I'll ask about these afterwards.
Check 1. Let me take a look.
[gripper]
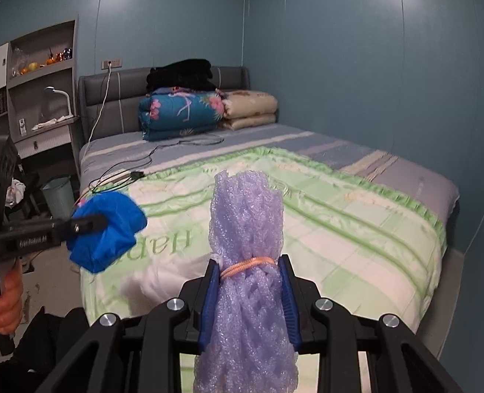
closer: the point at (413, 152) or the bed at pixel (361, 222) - the bed at pixel (361, 222)
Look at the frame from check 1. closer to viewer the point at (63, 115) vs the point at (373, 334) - the point at (373, 334)
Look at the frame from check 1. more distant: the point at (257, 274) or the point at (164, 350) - the point at (257, 274)
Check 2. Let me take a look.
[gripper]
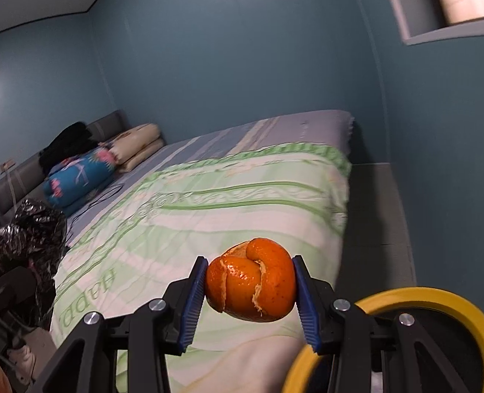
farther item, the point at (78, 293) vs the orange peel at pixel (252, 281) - the point at (78, 293)
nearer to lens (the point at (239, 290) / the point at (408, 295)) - the point at (239, 290)
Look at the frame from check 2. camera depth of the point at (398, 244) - 0.858 m
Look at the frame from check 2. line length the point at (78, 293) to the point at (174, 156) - 1.294 m
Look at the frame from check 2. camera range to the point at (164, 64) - 1.787 m
